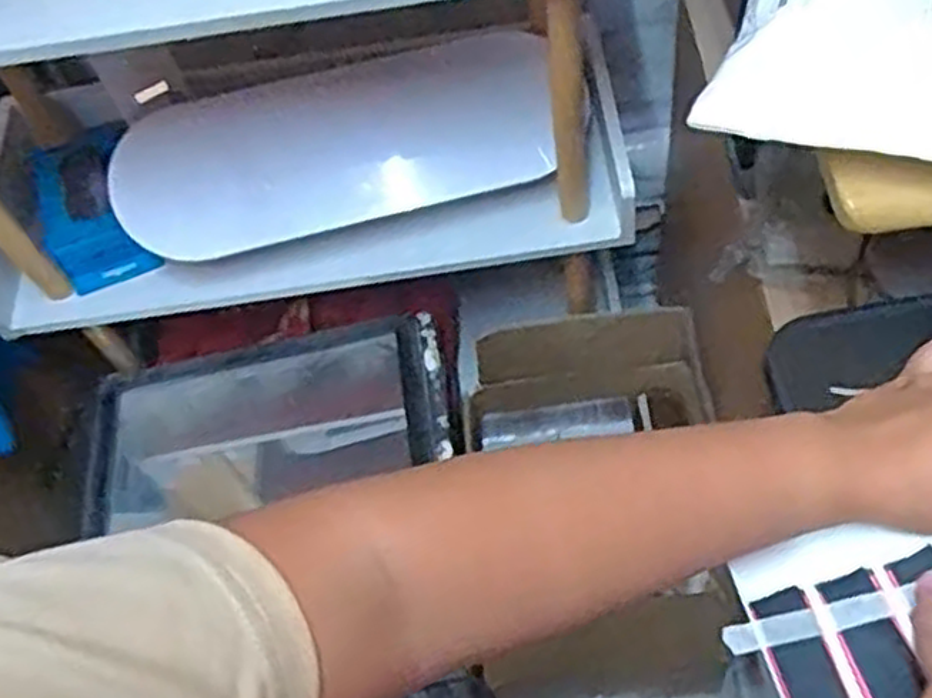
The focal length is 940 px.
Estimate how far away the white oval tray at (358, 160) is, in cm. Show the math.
Edges: (111, 204), (550, 96)
Actual size: about 40.6 cm
Size in the image = sqrt((550 - 111)^2 + (204 - 96)^2) = 452 px
Distance from the camera = focal length * actual size / size in the image = 940 * 40.6 / 452 = 84.4 cm
